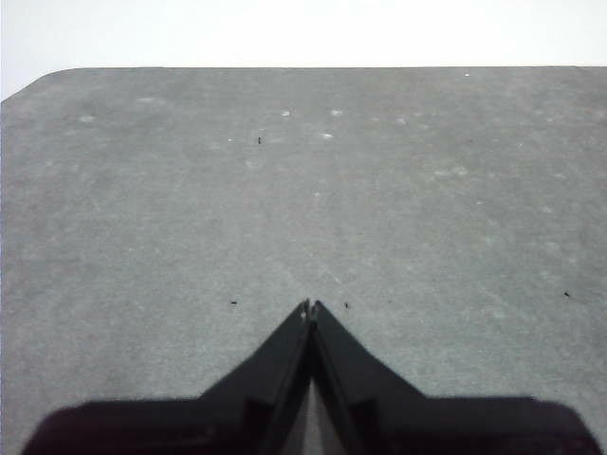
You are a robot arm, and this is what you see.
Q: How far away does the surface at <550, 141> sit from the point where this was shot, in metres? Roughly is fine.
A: I'd estimate 0.49 m.
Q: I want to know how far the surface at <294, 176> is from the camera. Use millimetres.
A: Its depth is about 417 mm.
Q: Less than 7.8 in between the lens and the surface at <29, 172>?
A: No.
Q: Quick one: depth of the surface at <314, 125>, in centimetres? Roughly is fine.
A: 52 cm or so.
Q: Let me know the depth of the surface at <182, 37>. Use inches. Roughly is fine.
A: Its depth is about 27 in.
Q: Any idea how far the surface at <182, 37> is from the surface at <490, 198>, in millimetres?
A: They're about 543 mm apart.
